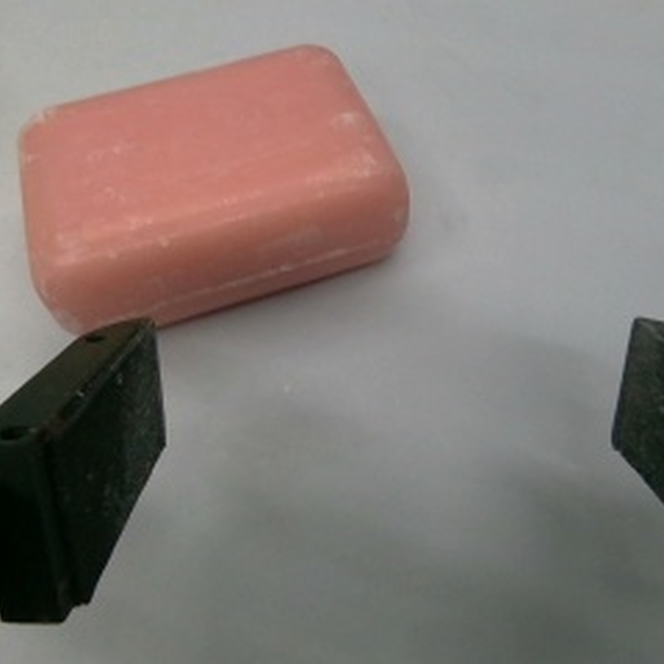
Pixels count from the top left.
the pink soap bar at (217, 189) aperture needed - 5.2 cm
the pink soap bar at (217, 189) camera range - 11.9 cm
